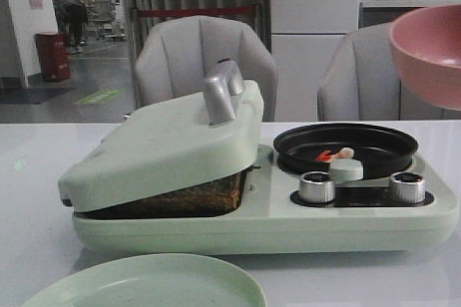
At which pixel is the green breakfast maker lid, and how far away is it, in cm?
(177, 148), 40.6 cm
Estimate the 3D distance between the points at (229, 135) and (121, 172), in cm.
9.4
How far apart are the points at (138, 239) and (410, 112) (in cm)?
113.0
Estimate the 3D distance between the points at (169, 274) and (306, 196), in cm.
14.1
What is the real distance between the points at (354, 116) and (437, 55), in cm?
91.3
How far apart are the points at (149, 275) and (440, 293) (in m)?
0.255
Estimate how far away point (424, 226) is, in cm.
42.7
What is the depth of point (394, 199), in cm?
45.1
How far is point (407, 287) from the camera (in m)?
0.433
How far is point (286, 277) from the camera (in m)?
0.451
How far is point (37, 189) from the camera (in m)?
0.655
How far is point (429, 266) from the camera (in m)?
0.465
